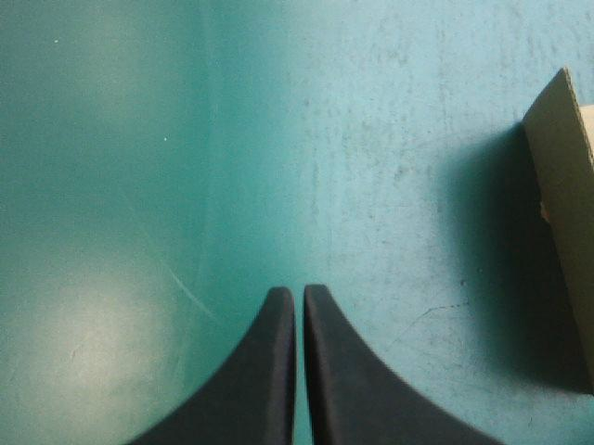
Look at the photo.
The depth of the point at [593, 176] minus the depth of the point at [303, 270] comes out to -5.9 cm.
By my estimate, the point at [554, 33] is 31.0 cm from the camera.
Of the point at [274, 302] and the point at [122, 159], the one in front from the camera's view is the point at [274, 302].
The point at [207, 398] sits 7.1 cm from the camera.
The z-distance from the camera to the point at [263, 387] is 7.3 cm.
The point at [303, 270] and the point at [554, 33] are 23.1 cm apart.
